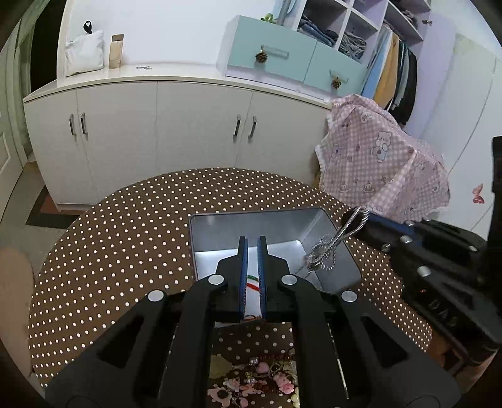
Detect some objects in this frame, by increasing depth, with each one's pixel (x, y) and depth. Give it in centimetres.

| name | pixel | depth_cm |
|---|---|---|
| gray metal tray | [290, 234] | 22.2 |
| white cabinet | [118, 120] | 60.0 |
| pine cone | [261, 57] | 65.2 |
| pink checkered cloth | [365, 158] | 72.3 |
| hanging clothes | [375, 71] | 73.0 |
| white cabinet | [199, 125] | 73.0 |
| hanging clothes | [385, 90] | 77.3 |
| white cabinet | [281, 135] | 85.8 |

